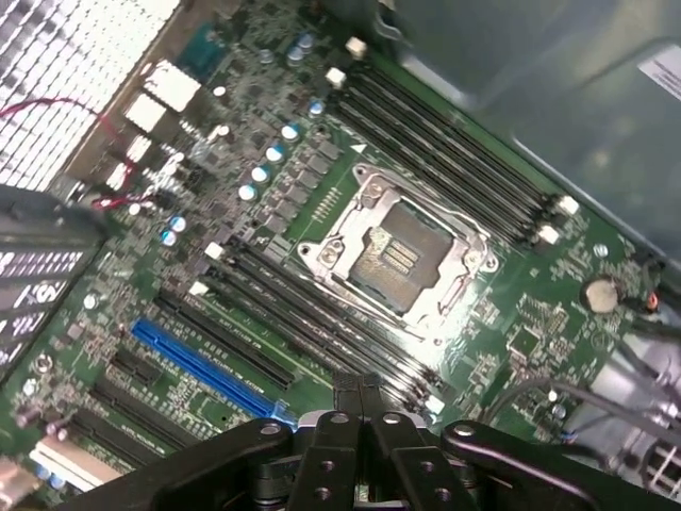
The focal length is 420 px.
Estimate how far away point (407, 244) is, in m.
0.24
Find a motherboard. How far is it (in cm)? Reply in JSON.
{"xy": [334, 224], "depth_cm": 24.4}
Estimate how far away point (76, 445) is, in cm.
23.4
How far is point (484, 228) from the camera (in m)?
0.25
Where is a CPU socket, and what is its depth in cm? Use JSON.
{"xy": [400, 256], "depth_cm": 24.5}
